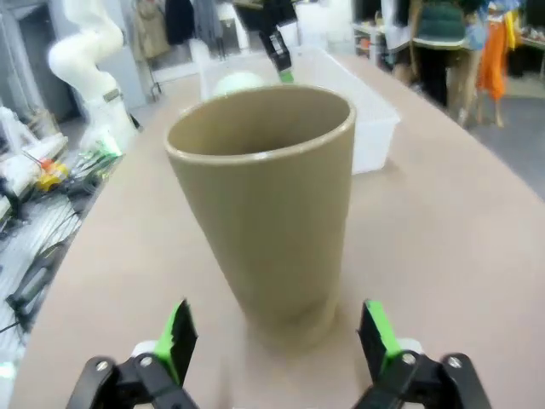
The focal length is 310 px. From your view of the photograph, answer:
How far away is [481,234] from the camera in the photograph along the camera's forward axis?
259 mm

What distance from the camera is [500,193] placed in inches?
11.82

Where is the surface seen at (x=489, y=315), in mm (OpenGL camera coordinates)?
(169, -81, -195)

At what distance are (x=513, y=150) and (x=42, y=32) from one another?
19.745 ft

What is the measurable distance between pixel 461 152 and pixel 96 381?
18.00 inches

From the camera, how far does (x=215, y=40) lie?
328.3 cm

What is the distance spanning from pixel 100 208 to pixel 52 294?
150mm

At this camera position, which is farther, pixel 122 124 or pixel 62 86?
pixel 62 86

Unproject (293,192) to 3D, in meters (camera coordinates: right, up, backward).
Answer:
(0.006, 0.007, -0.109)

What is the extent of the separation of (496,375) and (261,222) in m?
0.20

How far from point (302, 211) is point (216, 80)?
45.5cm

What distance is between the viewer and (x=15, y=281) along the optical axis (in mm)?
490

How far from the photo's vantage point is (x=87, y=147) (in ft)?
2.56

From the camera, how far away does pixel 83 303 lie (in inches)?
10.20

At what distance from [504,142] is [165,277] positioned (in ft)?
8.48

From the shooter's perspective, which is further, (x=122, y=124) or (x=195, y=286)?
(x=122, y=124)

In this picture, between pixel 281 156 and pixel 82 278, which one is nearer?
pixel 281 156

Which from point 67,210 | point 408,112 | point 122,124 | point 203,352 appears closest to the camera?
point 203,352

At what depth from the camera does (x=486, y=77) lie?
6.509 ft

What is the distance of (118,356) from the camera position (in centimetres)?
21.3

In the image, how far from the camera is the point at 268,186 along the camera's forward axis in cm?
10.5

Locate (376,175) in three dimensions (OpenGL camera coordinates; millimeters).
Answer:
(121, 45, -355)

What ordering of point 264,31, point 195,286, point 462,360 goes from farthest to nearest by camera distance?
point 264,31 > point 195,286 > point 462,360
